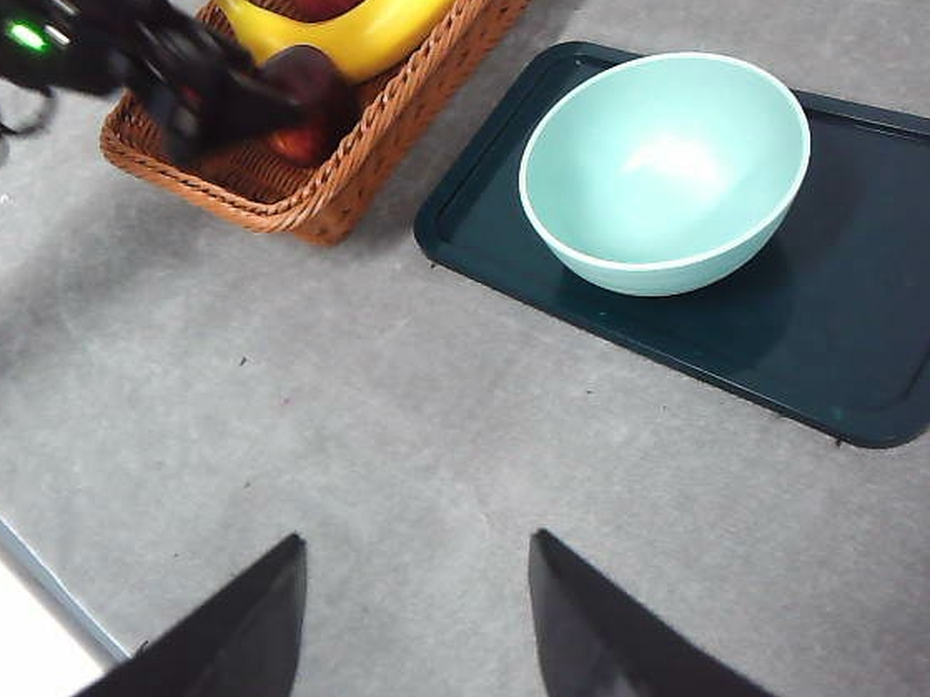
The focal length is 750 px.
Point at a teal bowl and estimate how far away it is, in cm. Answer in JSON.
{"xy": [664, 170], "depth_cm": 38.2}
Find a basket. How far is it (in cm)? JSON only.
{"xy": [331, 195], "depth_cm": 38.6}
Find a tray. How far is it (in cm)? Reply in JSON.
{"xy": [817, 333], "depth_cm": 32.6}
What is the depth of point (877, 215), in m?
0.342
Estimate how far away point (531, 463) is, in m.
0.346
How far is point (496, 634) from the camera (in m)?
0.316
